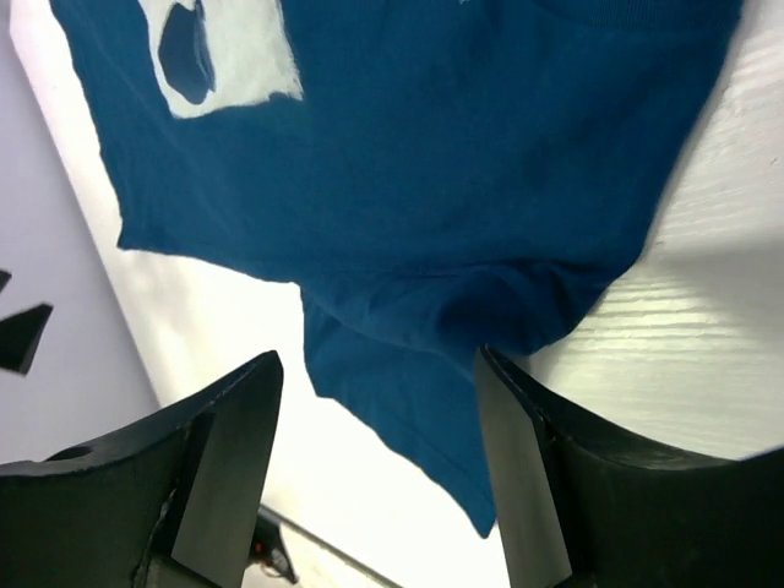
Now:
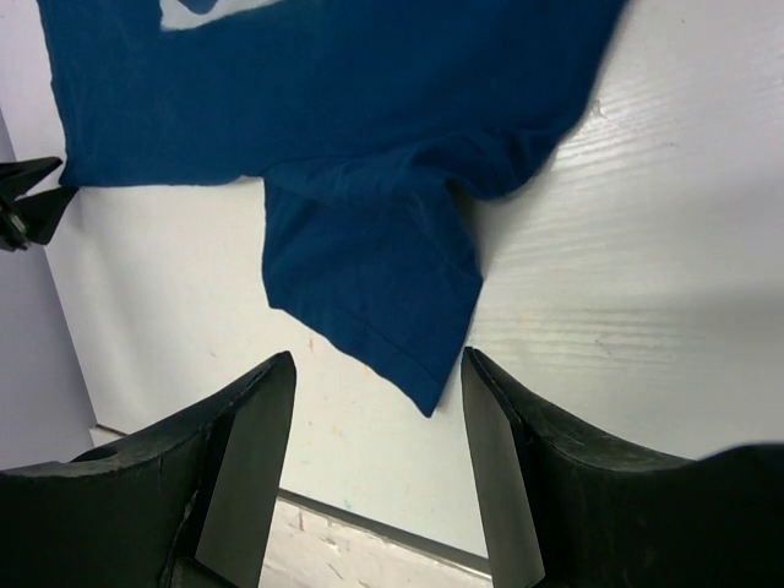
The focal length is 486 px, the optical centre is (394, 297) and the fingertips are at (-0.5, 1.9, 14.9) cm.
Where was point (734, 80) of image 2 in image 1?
out of view
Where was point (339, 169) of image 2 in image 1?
[366, 297]
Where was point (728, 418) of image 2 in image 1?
out of view
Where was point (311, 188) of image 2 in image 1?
[340, 312]
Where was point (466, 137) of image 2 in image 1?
[498, 276]
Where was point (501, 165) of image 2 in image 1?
[541, 311]
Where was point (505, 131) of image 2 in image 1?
[546, 270]
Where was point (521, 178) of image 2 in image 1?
[568, 324]
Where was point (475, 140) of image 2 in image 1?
[510, 280]
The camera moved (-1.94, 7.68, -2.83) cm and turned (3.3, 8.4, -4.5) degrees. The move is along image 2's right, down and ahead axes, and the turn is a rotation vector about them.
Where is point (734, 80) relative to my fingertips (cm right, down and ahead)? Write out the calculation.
In image 1: out of view, so can't triangulate
Depth ≈ 16.5 cm
Right of the camera ≈ 11.7 cm
Down from the camera ≈ -7.5 cm
Offset = (right, down, depth) - fingertips = (11.7, -7.5, 16.5) - (-0.5, 1.9, 14.9) = (12.2, -9.4, 1.6) cm
Between the fingers? no
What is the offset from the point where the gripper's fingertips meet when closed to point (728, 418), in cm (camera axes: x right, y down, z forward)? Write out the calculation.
In image 1: out of view, so can't triangulate
Depth ≈ 19.1 cm
Right of the camera ≈ 13.3 cm
Down from the camera ≈ 4.8 cm
Offset = (right, down, depth) - fingertips = (13.3, 4.8, 19.1) - (-0.5, 1.9, 14.9) = (13.8, 2.9, 4.2) cm
Between the fingers? no
